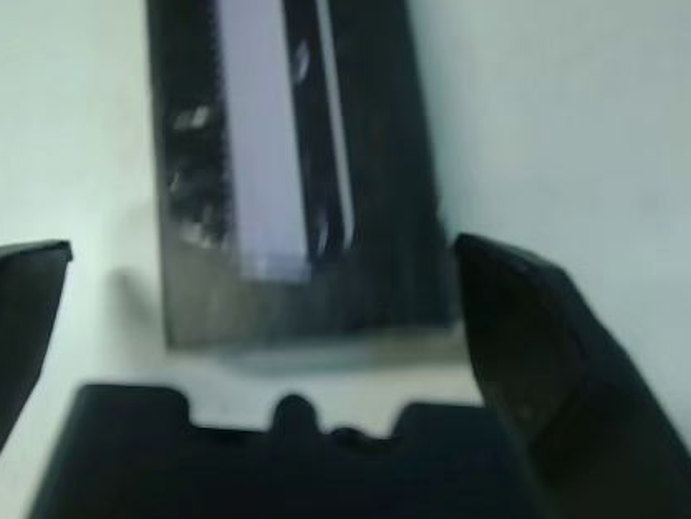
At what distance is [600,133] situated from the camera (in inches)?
5.37

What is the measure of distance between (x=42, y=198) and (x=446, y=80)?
0.11 metres

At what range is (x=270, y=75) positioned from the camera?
0.11 meters

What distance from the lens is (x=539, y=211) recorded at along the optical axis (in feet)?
0.43

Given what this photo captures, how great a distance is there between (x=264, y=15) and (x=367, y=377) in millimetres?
85

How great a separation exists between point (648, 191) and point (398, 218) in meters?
0.07

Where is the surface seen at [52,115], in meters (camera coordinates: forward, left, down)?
(0.129, 0.081, -0.041)

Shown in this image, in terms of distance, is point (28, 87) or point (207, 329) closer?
point (207, 329)

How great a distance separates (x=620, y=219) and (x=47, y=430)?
0.503 ft

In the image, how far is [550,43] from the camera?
14.0 cm

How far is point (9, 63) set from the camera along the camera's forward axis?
13.0cm

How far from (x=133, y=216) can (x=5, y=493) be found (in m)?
0.08

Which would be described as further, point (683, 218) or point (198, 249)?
point (683, 218)

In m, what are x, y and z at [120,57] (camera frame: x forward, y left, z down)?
(0.134, 0.063, -0.057)

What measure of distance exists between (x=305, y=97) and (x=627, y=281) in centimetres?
8.8

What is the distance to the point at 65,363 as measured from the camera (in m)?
0.12

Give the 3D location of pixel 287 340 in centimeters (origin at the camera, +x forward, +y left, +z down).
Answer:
(9.7, 1.1, 1.6)

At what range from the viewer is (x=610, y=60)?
0.461 feet

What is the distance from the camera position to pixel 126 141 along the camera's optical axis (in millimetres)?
130

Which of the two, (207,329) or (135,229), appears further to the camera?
(135,229)

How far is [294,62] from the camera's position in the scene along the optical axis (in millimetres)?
107
